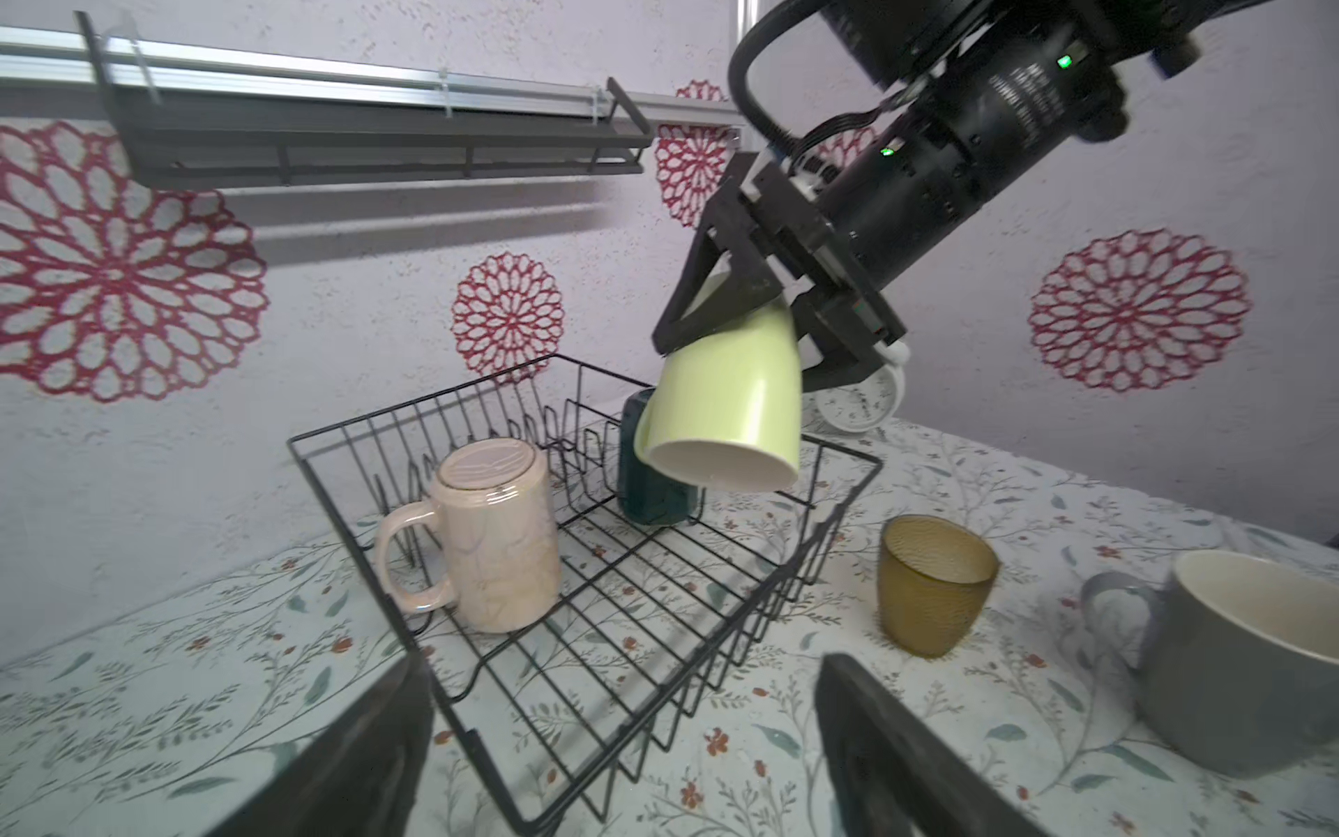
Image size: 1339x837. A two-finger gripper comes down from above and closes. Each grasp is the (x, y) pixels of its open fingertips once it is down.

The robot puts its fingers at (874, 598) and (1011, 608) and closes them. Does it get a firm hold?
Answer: Yes

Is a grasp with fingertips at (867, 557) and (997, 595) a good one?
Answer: Yes

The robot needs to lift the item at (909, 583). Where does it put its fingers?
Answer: [[864, 557], [1002, 610]]

